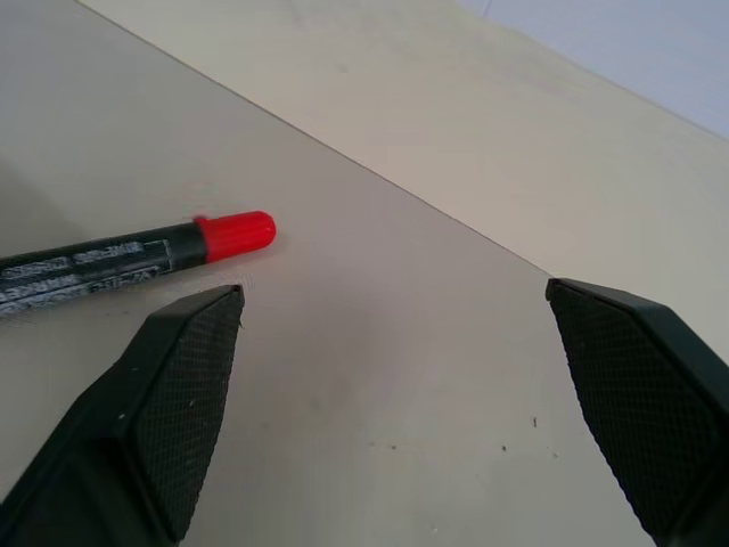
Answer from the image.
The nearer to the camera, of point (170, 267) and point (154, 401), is point (154, 401).
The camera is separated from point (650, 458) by 6.7 centimetres.
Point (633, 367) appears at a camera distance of 7.1 centimetres.
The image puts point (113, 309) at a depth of 16.4 centimetres.
